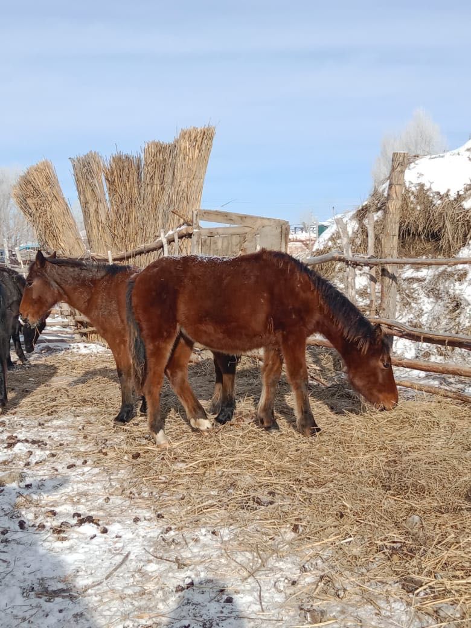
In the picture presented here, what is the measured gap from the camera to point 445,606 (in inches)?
91.0

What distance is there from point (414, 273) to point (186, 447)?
7.47 metres

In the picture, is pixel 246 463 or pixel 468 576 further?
pixel 246 463

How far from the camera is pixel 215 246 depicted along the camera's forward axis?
8.72 metres

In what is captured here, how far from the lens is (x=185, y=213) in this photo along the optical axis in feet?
32.4

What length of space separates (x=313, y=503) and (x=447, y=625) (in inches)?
46.8

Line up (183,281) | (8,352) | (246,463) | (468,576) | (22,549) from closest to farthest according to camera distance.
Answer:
(468,576), (22,549), (246,463), (183,281), (8,352)

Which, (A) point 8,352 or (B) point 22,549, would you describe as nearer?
(B) point 22,549

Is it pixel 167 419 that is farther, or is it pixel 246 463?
pixel 167 419

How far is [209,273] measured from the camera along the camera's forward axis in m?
4.78

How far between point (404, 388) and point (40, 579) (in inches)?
191

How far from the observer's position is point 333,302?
4637 millimetres

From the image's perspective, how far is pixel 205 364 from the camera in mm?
8195

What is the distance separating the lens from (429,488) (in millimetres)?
3393

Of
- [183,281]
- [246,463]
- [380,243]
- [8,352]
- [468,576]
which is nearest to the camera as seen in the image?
[468,576]

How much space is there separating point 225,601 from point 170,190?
8.55 metres

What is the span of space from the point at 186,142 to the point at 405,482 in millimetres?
8029

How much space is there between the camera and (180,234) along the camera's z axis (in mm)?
9281

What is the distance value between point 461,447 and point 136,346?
10.2ft

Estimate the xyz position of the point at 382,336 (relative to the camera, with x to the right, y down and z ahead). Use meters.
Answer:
(1.40, 0.21, 4.67)

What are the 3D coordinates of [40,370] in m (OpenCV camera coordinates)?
(-3.27, 0.95, 8.23)

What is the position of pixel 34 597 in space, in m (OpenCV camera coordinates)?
(-1.02, 1.44, 2.49)

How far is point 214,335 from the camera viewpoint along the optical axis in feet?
15.4
